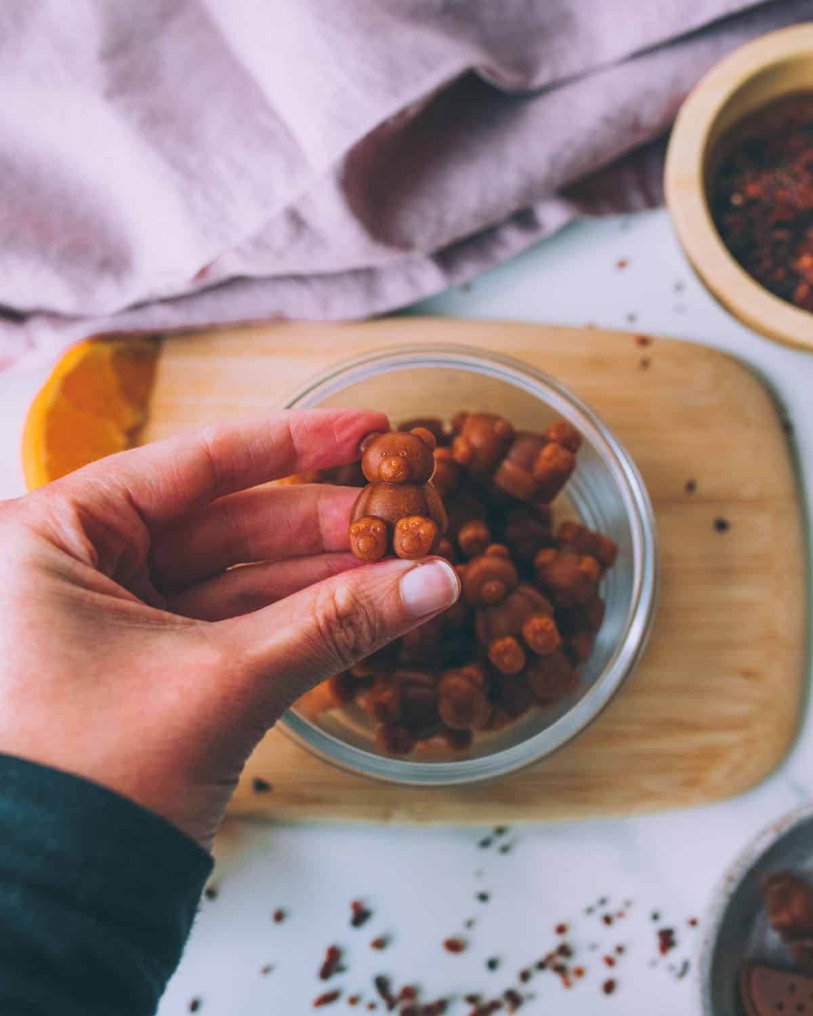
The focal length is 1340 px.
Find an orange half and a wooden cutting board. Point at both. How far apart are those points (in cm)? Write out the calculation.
Orange half: at (87, 406), depth ~ 44.4 cm
Wooden cutting board: at (707, 572), depth ~ 44.3 cm
Gap in the image plane ~ 21.3 cm
Depth gap = 44.4 - 44.3 = 0.1 cm
Total distance = sqrt(gap in the image plane**2 + depth gap**2) = sqrt(21.3**2 + 0.1**2) = 21.3 cm
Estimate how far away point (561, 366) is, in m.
0.453
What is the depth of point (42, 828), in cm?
31.0
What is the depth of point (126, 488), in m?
0.368
